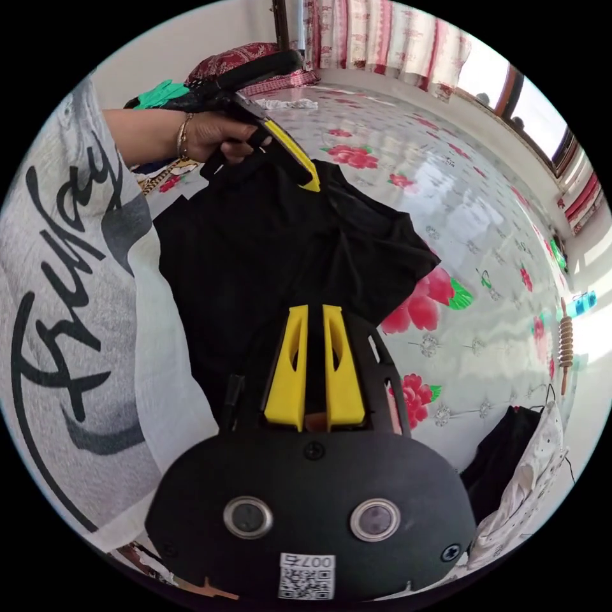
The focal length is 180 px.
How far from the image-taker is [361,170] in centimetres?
36.8

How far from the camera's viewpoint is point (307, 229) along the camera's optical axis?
0.299 m

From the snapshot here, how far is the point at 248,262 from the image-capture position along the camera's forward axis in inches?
11.13

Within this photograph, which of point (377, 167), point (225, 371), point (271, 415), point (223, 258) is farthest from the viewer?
point (377, 167)

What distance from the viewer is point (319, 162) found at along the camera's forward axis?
1.097ft

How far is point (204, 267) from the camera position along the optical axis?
0.281 m

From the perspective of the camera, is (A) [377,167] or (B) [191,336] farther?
(A) [377,167]

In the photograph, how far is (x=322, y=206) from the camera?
317 mm

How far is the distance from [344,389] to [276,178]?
0.432m

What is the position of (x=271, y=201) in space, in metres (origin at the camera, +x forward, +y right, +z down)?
(0.318, -0.071, -0.227)

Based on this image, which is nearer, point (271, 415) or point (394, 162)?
point (271, 415)

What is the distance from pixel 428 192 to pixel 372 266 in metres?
0.354

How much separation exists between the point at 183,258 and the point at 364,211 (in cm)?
37.0

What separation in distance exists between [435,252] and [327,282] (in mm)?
247

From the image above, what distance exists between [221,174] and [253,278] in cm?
31.9

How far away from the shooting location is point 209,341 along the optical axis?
0.247 m

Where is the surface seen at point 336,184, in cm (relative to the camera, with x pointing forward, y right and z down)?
(34.1, 6.9, -29.3)

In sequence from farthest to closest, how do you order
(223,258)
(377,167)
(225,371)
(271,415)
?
(377,167) → (223,258) → (225,371) → (271,415)

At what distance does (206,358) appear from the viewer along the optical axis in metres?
0.241

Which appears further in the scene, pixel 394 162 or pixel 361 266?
pixel 394 162

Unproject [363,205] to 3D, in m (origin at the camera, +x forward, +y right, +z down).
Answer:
(0.323, 0.120, -0.225)

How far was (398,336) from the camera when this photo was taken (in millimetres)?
254
